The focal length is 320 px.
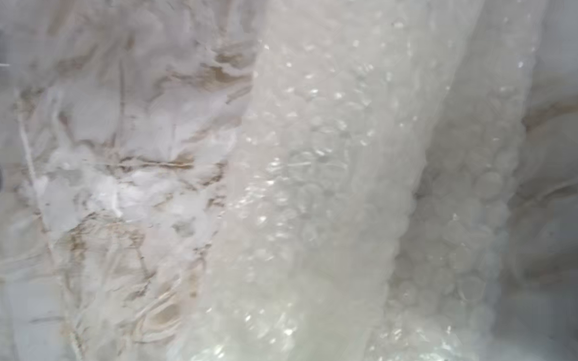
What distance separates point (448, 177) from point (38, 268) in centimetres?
34.1

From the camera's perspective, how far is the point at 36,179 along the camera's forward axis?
30.6 cm

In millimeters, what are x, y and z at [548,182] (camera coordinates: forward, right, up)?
(136, 108, -1)

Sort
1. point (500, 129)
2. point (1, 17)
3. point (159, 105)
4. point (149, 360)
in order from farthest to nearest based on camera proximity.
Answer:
point (1, 17) → point (159, 105) → point (149, 360) → point (500, 129)

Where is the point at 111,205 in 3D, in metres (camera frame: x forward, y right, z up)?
(0.252, -0.143, -0.019)

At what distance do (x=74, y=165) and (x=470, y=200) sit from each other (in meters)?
0.305

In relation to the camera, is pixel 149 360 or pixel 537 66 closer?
pixel 537 66

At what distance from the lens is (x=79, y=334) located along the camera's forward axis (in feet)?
0.813

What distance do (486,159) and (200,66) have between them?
18.7 centimetres

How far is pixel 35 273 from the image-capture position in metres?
0.285

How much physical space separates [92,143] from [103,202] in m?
0.053

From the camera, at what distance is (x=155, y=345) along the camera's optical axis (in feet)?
0.696

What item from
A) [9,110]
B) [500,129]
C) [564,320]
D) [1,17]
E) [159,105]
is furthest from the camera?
[1,17]

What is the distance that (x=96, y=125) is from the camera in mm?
276

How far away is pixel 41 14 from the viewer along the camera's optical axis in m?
0.344

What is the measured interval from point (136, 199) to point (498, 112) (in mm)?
233

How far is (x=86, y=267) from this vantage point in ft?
0.836

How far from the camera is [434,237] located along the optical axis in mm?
150

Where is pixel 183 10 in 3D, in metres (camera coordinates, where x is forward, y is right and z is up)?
(0.248, -0.080, 0.119)

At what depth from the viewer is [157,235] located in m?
0.226

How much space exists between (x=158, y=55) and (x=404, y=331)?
0.804 feet

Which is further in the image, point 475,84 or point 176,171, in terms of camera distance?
point 176,171

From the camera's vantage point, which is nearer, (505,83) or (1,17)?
(505,83)
